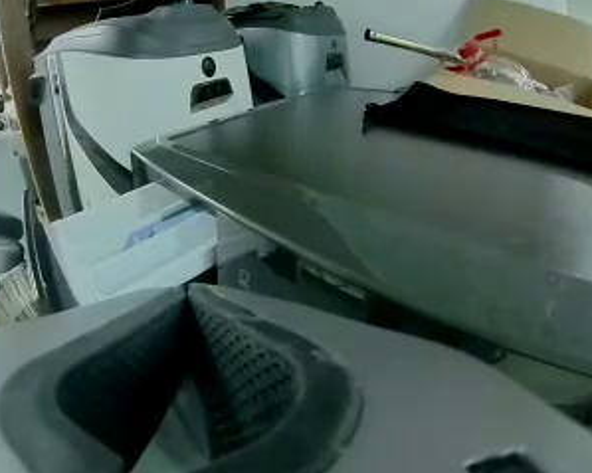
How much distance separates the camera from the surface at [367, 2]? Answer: 119.9cm
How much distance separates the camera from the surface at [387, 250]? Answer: 19.4cm
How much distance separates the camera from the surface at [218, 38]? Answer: 62.7cm
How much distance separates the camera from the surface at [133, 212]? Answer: 30.2cm
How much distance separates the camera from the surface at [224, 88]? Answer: 69.0cm
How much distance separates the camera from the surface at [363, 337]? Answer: 9.1cm
